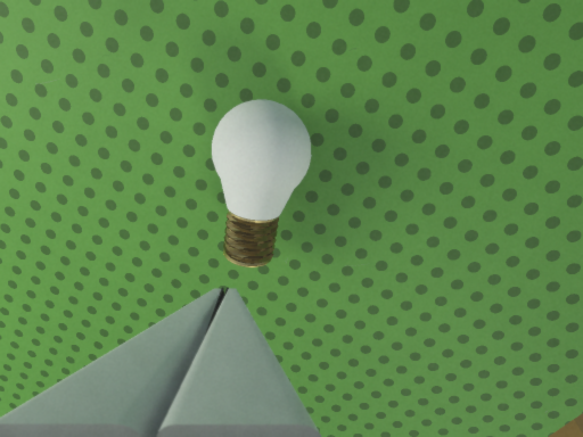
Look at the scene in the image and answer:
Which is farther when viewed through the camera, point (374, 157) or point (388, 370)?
point (388, 370)

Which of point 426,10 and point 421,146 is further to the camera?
point 421,146

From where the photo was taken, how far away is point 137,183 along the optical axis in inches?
8.15

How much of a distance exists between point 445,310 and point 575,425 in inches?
46.07

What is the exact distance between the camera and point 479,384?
23.1 centimetres

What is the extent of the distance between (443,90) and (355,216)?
0.239 ft

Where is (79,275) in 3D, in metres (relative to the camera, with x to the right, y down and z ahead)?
(-0.135, 0.037, 0.238)

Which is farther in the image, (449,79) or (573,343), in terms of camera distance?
(573,343)

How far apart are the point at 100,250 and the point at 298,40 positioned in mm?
167

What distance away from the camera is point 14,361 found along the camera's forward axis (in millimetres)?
278

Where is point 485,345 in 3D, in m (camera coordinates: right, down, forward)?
(0.114, 0.075, 0.219)

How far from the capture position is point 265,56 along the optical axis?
0.566ft

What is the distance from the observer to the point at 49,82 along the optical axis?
191 millimetres

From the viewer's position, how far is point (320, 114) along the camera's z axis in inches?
7.07

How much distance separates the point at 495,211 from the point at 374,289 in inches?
2.98

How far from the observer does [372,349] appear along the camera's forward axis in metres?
0.231

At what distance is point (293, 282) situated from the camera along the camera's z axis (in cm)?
21.9
